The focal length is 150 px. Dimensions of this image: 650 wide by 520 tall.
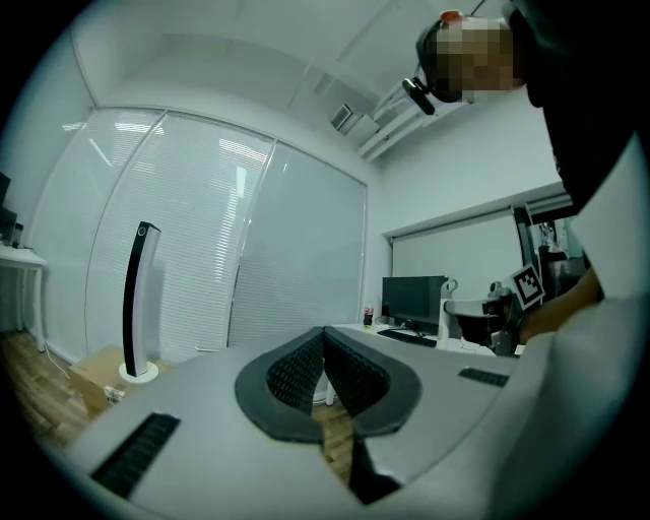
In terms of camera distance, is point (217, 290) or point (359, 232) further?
point (359, 232)

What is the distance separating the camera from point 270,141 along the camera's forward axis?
46.11 inches

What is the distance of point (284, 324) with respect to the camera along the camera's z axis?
109.0cm

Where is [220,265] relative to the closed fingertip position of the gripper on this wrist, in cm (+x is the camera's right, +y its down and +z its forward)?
(-69.9, 0.2, 80.5)

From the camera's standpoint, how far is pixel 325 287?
1.301 meters

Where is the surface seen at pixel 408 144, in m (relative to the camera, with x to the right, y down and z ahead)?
(1.086, -1.446, 1.549)

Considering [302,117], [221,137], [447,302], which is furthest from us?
[302,117]

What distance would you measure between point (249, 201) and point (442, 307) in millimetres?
1241

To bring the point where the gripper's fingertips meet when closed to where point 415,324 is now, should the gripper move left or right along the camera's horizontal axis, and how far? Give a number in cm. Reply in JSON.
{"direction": "right", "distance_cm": 74.3}

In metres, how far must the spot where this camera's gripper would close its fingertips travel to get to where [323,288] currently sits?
1.200

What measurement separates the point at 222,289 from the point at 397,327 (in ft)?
4.655

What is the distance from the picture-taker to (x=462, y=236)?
3.535ft

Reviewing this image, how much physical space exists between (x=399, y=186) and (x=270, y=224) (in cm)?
151.8

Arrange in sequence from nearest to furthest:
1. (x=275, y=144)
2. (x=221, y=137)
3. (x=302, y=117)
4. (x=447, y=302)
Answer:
(x=447, y=302) < (x=221, y=137) < (x=275, y=144) < (x=302, y=117)

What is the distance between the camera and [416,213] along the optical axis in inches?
54.13

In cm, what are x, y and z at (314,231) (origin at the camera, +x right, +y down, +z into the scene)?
(-8.3, -22.9, 130.9)

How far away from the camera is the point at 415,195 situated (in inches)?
55.58

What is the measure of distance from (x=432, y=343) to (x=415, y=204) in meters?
1.294

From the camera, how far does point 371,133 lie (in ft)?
5.184

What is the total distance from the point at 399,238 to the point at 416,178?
707 mm

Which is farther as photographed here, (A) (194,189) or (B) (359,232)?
(B) (359,232)

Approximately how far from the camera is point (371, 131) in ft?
5.078

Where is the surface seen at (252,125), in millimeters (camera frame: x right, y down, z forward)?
(-664, -1230, 1081)

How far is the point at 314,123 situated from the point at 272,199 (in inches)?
46.43

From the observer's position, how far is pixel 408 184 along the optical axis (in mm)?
1505

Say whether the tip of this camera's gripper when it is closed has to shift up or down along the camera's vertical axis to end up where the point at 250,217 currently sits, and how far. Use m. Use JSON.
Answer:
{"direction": "up", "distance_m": 0.345}

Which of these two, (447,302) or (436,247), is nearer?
(447,302)
